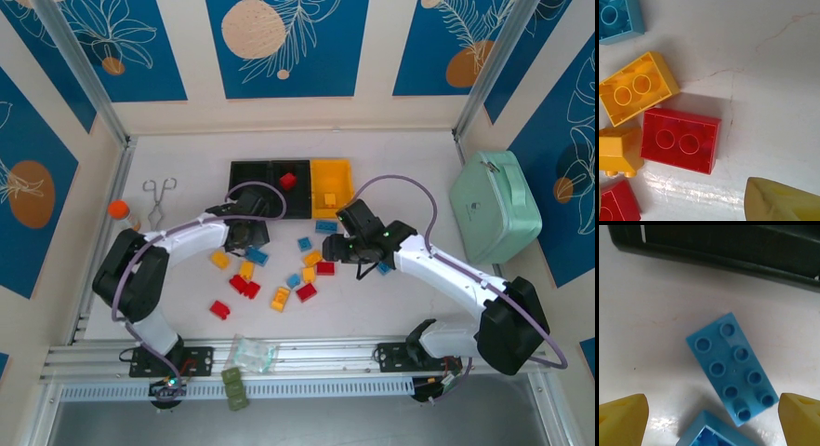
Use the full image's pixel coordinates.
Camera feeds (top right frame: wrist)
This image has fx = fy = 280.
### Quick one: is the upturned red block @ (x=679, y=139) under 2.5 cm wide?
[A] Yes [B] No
B

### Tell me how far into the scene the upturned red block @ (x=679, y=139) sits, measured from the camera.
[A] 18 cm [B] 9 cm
A

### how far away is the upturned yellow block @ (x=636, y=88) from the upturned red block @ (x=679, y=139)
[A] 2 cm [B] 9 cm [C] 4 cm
C

